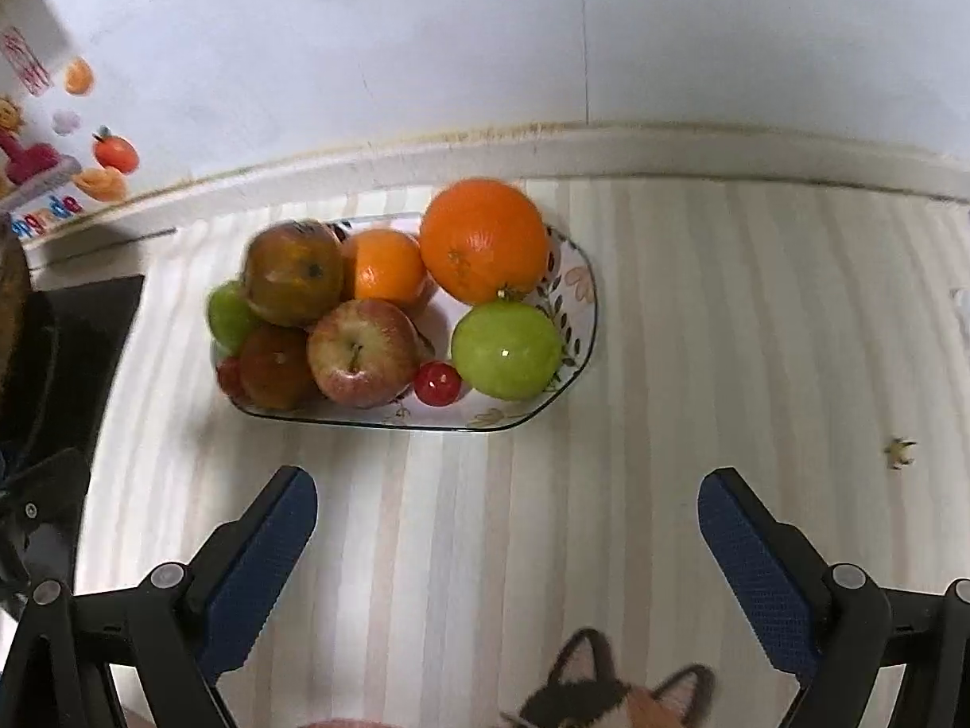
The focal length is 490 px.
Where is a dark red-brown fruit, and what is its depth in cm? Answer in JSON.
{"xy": [293, 274], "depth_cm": 25.3}
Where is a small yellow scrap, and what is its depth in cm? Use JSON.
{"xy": [899, 451], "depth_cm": 24.6}
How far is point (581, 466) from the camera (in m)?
0.281
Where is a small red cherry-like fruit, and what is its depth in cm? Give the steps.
Position in the image: (438, 383)
Opposite edges: (424, 364), (449, 405)
Apparent span = sqrt((449 - 424)**2 + (405 - 364)**2) = 48 px
True span ~ 2.9 cm
Distance from the camera = focal length * true span / apparent span = 490 * 2.9 / 48 = 29.6 cm
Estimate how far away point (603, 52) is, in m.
0.292
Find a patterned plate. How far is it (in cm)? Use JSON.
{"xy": [577, 304], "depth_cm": 30.7}
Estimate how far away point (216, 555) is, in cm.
7.6
